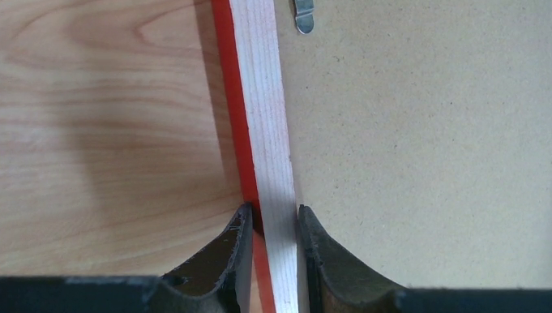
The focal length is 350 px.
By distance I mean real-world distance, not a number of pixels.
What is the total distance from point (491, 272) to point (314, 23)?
203 millimetres

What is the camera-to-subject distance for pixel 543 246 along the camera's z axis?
24.2 centimetres

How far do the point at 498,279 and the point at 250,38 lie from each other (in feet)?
0.758

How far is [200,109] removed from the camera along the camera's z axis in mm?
136

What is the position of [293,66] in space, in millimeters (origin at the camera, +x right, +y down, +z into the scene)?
(7, -36, 141)

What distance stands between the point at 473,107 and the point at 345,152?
0.080 m

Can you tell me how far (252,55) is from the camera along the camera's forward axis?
0.392 ft

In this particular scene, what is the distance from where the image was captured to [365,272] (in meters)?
0.080

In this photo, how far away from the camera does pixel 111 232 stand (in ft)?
0.434

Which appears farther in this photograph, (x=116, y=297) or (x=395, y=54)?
(x=395, y=54)

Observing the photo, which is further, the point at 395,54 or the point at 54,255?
the point at 395,54

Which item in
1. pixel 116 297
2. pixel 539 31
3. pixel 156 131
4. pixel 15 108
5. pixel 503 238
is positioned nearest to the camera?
pixel 116 297

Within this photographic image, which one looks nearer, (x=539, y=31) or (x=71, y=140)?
(x=71, y=140)

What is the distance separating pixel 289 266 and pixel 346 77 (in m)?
0.084

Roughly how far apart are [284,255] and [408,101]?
9.3cm

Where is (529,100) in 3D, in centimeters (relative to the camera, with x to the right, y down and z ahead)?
(14.6, -3.2, 20.0)

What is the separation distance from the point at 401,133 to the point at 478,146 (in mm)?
57

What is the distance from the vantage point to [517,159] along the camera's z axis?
0.209 meters

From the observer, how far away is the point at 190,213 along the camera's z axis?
0.473ft

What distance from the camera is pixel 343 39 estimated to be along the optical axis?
146 mm

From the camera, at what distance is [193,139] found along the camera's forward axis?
137 millimetres

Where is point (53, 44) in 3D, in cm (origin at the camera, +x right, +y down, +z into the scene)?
(-7.0, -3.5, 11.1)

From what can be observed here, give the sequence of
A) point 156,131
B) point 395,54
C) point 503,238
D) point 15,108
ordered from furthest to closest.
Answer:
point 503,238
point 395,54
point 156,131
point 15,108
